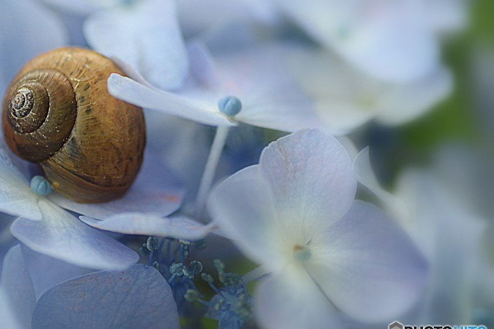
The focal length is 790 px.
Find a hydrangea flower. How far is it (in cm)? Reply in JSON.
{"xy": [15, 193], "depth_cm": 7.8}
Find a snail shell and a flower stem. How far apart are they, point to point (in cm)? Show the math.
Snail shell: at (74, 124), depth ≈ 7.9 cm
Flower stem: at (210, 169), depth ≈ 8.5 cm
Gap across the image ≈ 1.5 cm
Depth gap = 8.5 − 7.9 = 0.6 cm
Distance = √(gap across the image² + depth gap²) = √(1.5² + 0.6²) = 1.6 cm
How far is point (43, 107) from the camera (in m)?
0.079
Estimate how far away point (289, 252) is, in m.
0.075
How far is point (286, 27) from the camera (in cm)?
11.4
